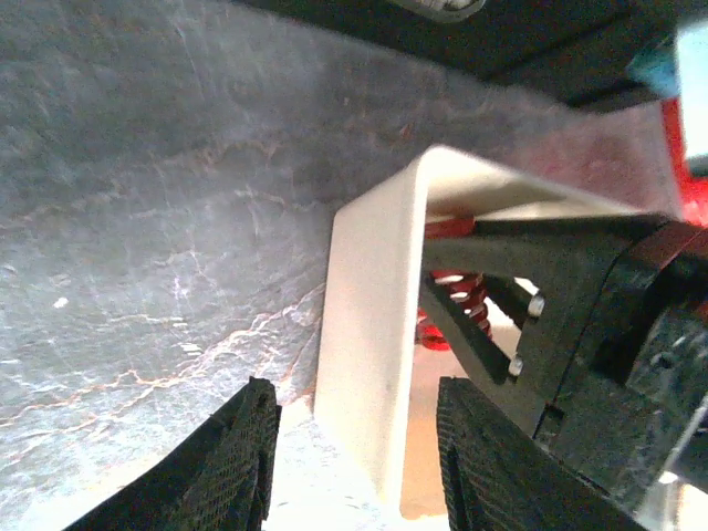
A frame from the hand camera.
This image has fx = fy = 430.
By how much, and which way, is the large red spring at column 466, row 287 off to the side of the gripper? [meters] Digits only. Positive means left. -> -0.035
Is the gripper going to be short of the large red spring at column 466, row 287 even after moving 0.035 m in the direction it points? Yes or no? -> yes
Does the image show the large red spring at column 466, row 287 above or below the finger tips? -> above
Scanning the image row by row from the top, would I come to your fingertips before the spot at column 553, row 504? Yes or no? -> yes
